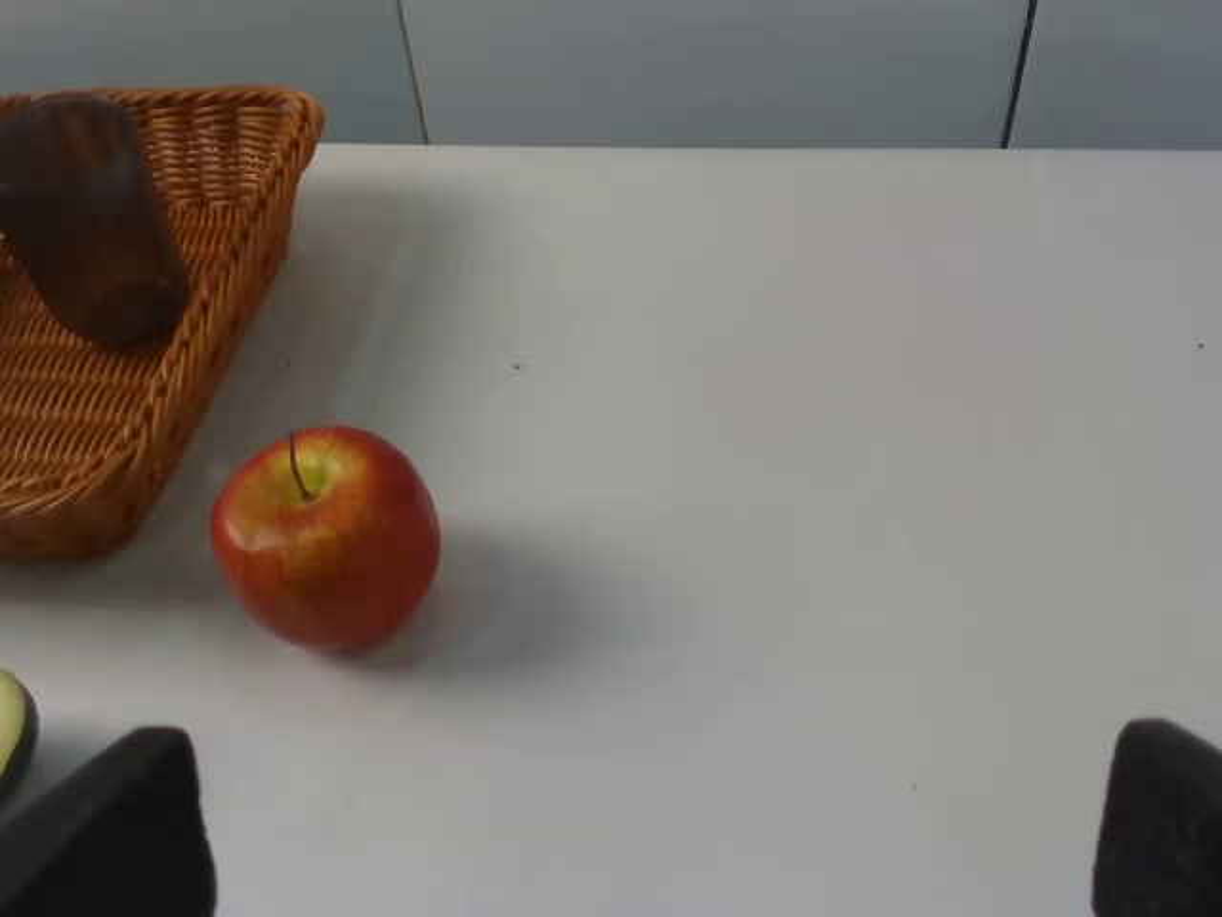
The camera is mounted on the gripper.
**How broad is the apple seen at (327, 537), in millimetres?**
79 millimetres.

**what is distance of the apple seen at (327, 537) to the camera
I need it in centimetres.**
41.1 centimetres.

